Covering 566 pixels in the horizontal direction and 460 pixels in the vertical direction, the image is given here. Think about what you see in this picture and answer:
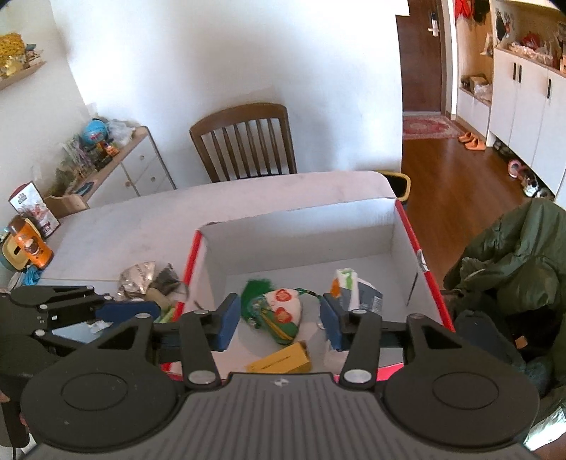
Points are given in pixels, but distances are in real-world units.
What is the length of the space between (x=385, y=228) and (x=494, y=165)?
2135 millimetres

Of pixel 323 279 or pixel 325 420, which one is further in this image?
pixel 323 279

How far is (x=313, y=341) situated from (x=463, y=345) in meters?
0.282

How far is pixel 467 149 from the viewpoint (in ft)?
5.987

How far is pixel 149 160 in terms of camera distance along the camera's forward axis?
4.010 feet

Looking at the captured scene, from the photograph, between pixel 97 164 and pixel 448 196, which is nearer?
pixel 97 164

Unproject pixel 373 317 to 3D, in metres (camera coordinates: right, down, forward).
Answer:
(0.034, 0.030, 0.090)

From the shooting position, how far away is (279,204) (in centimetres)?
54.0

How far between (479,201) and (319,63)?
135.0cm

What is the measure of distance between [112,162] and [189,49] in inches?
24.72

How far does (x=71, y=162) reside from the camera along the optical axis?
935 mm

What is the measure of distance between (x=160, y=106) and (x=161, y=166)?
0.345m

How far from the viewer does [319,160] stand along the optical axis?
1.322m

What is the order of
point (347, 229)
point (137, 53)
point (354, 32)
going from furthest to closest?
point (137, 53), point (354, 32), point (347, 229)

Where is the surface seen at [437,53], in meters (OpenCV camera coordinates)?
(1.648, -1.919, 1.911)

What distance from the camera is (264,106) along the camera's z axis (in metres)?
1.019

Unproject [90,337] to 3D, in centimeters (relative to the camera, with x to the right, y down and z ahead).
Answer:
(-36.7, 19.6, 38.7)

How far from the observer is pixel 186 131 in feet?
4.038

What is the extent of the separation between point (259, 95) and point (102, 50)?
895 millimetres

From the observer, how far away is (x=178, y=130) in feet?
4.019

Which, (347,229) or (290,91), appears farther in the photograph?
(290,91)

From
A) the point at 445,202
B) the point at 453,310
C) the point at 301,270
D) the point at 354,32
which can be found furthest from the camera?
the point at 445,202

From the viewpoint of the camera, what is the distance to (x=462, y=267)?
2.216 ft
